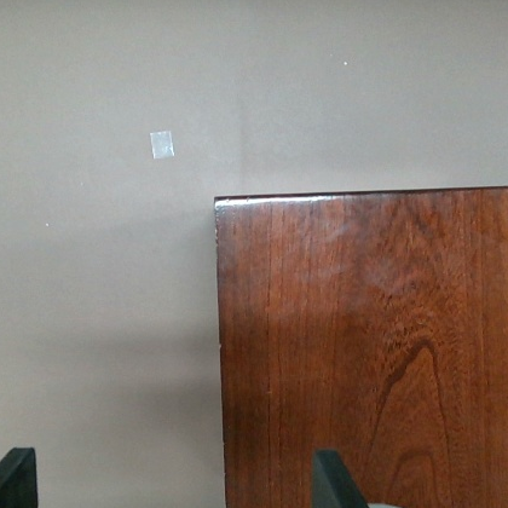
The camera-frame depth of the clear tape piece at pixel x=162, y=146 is 545 mm.
